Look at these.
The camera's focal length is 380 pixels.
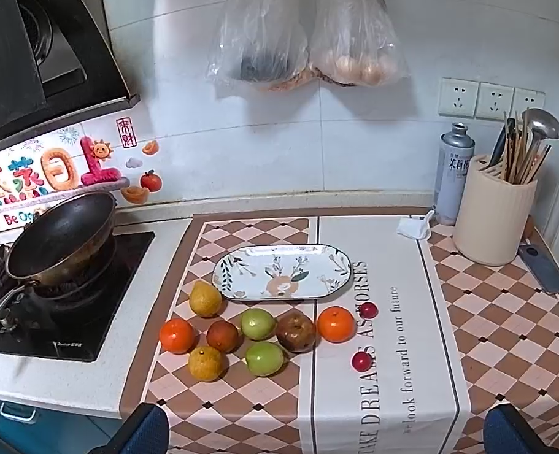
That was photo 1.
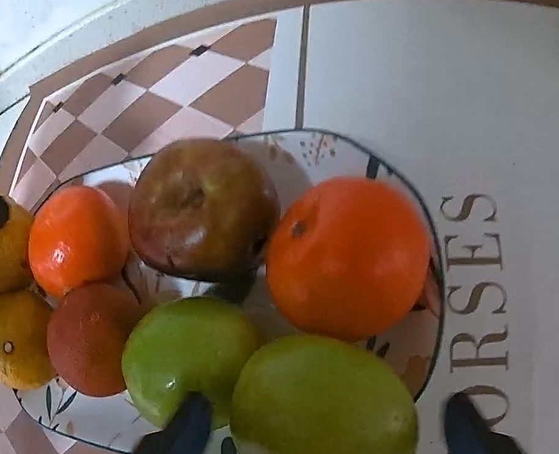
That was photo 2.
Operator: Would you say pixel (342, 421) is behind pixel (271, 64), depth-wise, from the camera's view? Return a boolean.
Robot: false
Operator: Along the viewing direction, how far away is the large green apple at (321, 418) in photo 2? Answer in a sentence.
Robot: The large green apple at (321, 418) in photo 2 has a depth from the camera of 9.0cm.
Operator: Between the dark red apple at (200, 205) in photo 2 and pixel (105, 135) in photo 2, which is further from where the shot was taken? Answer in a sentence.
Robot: In terms of distance to the camera, between pixel (105, 135) in photo 2 and the dark red apple at (200, 205) in photo 2 the larger belongs to pixel (105, 135) in photo 2.
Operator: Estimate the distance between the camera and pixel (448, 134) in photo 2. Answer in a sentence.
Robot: The distance between the lens and pixel (448, 134) in photo 2 is 18.8cm.
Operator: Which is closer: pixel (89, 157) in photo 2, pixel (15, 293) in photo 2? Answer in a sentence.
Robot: Measured from the camera, the closer of pixel (89, 157) in photo 2 and pixel (15, 293) in photo 2 is pixel (15, 293) in photo 2.
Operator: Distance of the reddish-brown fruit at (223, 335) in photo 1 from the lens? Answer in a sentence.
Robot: Seen from the camera, the reddish-brown fruit at (223, 335) in photo 1 lies at a depth of 60.9cm.
